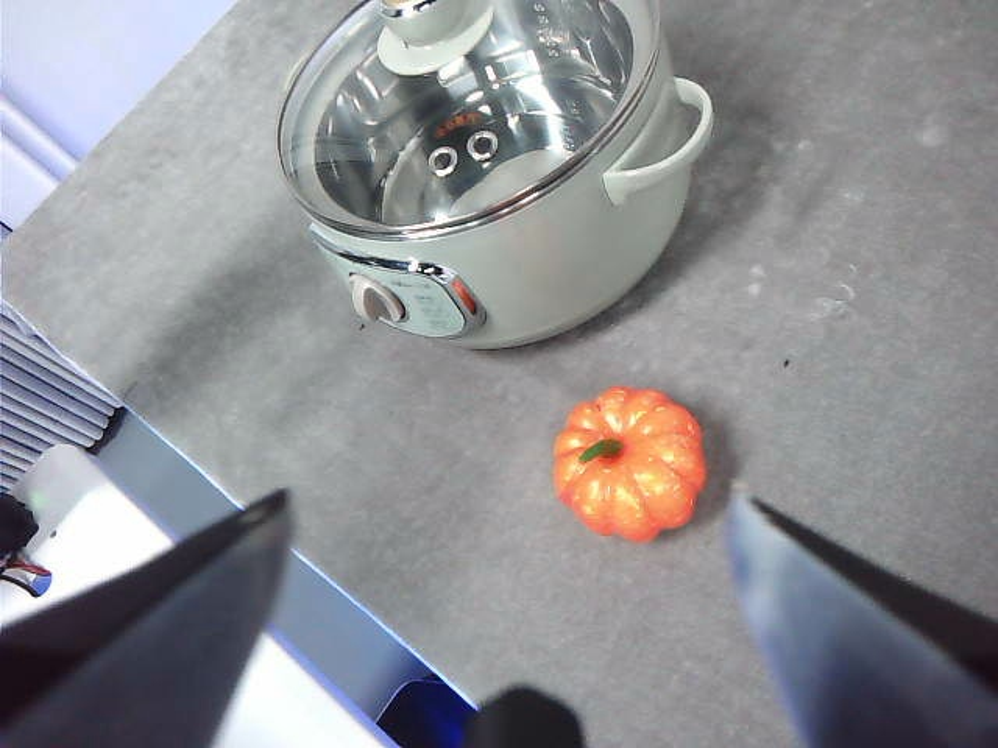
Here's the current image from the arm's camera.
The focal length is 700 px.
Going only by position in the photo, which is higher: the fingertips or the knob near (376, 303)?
The knob near (376, 303) is higher in the photo.
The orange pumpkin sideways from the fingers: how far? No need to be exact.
From here, 6 centimeters right.
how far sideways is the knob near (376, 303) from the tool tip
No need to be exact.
Maybe 8 centimeters left.
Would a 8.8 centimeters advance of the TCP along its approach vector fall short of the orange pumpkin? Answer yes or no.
Yes.
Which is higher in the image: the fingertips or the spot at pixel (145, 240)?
The spot at pixel (145, 240) is higher in the image.
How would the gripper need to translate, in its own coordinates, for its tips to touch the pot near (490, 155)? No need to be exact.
1 centimeter left, 3 centimeters up and 45 centimeters forward.
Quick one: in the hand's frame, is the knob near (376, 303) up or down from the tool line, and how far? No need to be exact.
The up/down offset of the knob near (376, 303) from the tool axis, in the end effector's frame, is 4 centimeters down.
